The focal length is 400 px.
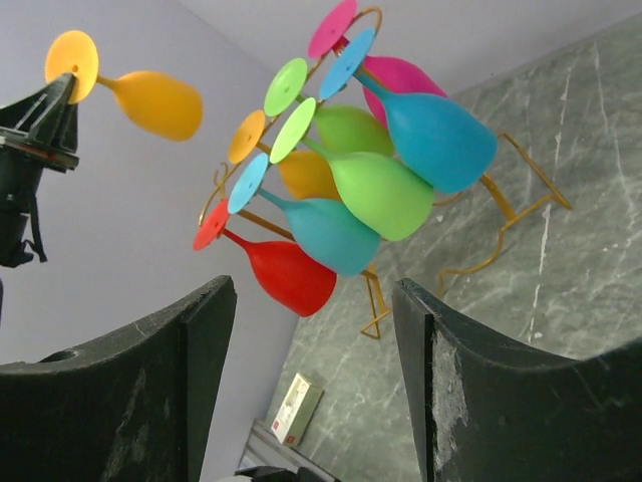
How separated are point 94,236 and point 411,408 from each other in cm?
70.1

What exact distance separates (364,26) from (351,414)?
674mm

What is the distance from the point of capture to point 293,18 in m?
0.742

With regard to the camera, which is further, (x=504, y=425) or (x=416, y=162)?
(x=416, y=162)

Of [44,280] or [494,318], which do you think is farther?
[44,280]

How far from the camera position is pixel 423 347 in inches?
4.09

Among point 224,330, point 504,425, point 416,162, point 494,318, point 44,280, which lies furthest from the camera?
point 44,280

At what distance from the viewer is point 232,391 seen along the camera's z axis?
0.786 meters

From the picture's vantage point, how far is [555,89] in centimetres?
59.1

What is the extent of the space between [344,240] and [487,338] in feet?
1.214

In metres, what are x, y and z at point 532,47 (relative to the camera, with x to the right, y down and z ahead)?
(0.341, -0.319, 0.654)

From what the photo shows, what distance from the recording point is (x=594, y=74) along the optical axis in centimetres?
55.0

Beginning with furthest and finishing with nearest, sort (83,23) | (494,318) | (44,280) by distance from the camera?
1. (83,23)
2. (44,280)
3. (494,318)

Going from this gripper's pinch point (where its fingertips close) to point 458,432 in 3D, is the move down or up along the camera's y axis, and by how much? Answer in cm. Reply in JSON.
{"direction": "down", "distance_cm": 2.1}

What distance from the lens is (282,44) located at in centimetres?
81.3

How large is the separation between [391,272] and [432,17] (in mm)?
439

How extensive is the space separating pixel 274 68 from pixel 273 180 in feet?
0.827

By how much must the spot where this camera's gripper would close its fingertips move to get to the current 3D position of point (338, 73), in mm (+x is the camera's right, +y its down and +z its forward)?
(12, -168, 212)

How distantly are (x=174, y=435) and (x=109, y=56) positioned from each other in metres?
0.804

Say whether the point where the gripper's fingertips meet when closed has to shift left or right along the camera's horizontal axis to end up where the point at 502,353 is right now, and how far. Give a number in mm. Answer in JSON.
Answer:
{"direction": "right", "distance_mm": 36}

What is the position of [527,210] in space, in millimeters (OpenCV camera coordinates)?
(270, -38, 532)

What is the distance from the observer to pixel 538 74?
2.069ft

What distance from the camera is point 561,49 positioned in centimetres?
61.7

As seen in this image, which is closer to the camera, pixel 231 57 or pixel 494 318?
pixel 494 318

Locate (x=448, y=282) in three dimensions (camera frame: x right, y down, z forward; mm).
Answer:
(180, 66, 589)

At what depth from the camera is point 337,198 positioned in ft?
1.722

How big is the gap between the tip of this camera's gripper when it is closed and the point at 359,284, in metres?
0.607
